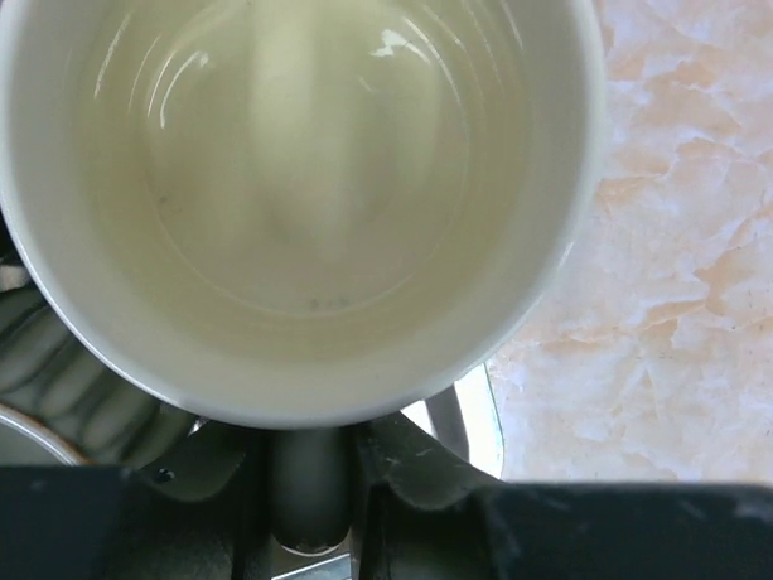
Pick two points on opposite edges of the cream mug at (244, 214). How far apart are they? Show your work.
Physical size ≈ 9.3 cm
Endpoints: (5, 214), (583, 214)
Size in pixels = 583 - 5 = 578 px
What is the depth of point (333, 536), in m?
0.106
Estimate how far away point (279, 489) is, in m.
0.104
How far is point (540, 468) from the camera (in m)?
0.195
